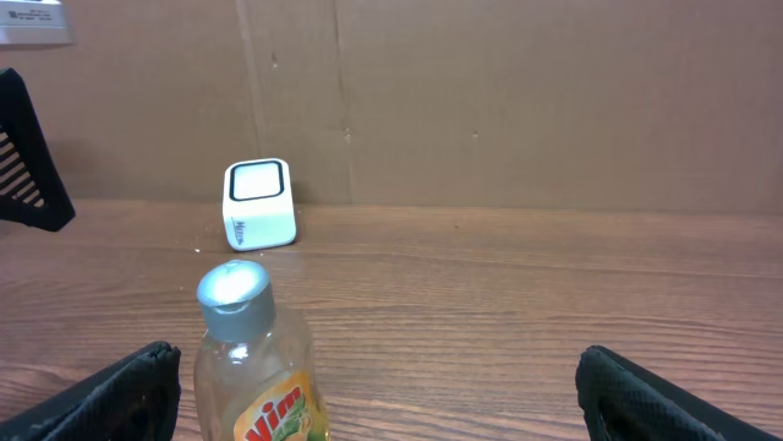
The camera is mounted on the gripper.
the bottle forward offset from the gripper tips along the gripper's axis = 56 mm.
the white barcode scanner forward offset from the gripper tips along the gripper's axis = 391 mm.
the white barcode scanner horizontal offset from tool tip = Left: 167 mm.
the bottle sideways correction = Left: 58 mm.
